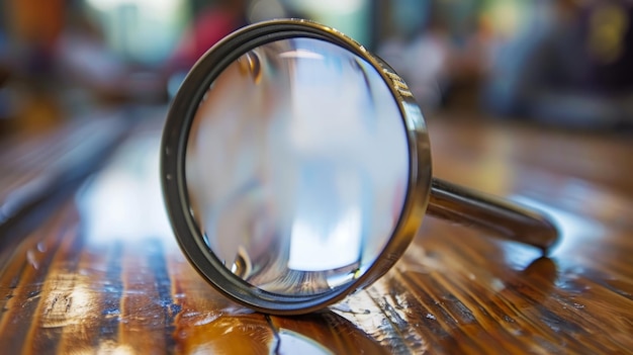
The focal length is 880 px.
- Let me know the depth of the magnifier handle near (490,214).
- 11.0 inches
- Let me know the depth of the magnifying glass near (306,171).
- 11.0 inches
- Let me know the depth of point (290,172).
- 11.1 inches
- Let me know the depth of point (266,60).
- 10.5 inches
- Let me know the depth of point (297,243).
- 10.3 inches
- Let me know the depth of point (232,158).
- 11.3 inches
